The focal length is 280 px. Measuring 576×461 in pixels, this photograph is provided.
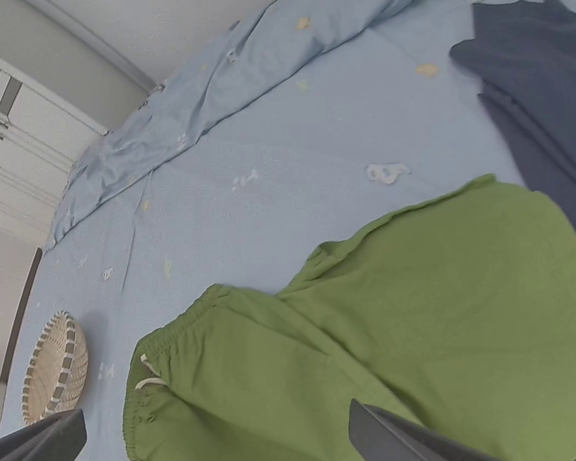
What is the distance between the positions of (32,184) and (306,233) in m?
1.827

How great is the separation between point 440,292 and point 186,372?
0.277m

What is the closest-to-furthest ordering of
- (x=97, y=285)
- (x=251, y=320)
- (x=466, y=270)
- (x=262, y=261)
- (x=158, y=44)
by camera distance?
(x=466, y=270), (x=251, y=320), (x=262, y=261), (x=97, y=285), (x=158, y=44)

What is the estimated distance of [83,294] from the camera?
593 millimetres

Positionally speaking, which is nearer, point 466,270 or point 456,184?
point 466,270

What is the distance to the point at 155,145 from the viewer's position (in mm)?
675

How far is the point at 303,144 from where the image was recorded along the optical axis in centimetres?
43.8

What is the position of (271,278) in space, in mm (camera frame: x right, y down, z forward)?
(-19, 59, 349)

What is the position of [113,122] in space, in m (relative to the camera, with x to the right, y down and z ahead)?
(-0.818, -0.563, 1.193)

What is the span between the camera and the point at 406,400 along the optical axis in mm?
211

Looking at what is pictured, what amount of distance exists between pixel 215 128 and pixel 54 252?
36.15 inches

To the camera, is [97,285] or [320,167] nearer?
[320,167]

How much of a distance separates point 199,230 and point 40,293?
92.0 cm

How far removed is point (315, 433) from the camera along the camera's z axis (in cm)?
21.4

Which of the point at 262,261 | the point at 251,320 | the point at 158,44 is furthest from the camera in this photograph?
the point at 158,44

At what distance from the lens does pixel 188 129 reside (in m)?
0.624

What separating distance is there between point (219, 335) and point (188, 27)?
158.6 cm

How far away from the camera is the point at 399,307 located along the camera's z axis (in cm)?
24.9

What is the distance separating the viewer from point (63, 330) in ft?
1.686

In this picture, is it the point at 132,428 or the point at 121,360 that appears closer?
the point at 132,428

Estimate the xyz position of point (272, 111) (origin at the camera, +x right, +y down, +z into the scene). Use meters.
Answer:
(-0.022, -0.224, 0.527)

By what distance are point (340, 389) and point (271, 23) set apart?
2.294 feet

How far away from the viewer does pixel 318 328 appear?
267 millimetres
